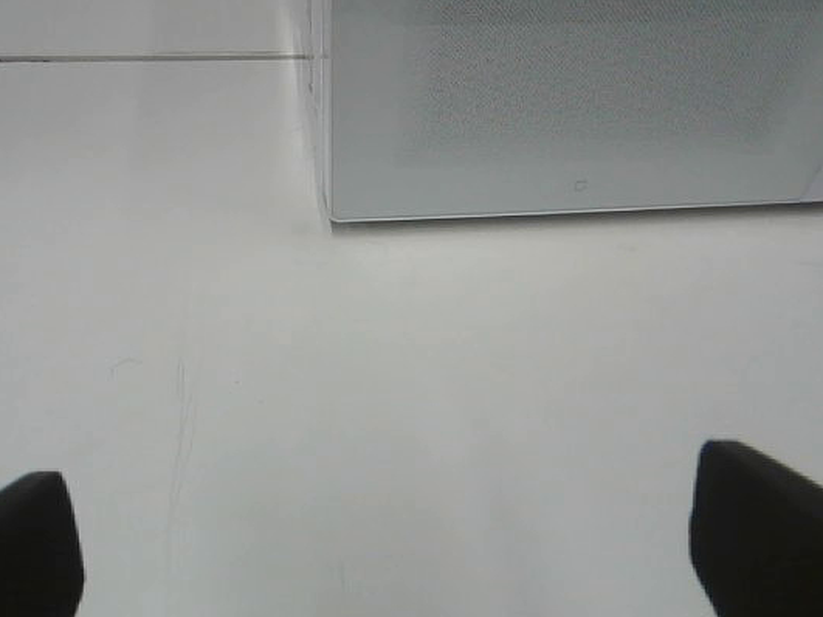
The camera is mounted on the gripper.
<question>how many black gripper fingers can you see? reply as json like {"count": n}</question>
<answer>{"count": 2}</answer>
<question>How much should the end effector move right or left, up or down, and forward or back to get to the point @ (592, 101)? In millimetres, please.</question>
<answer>right by 133, up by 31 and forward by 392</answer>
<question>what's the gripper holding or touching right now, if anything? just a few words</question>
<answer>nothing that i can see</answer>
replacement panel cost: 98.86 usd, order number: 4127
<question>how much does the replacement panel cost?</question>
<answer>the replacement panel costs 98.86 usd.</answer>
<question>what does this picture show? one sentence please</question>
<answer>a plain white surface with some faint scratches, and a grey boxy thing with a fine mesh pattern on its front at the top right.</answer>
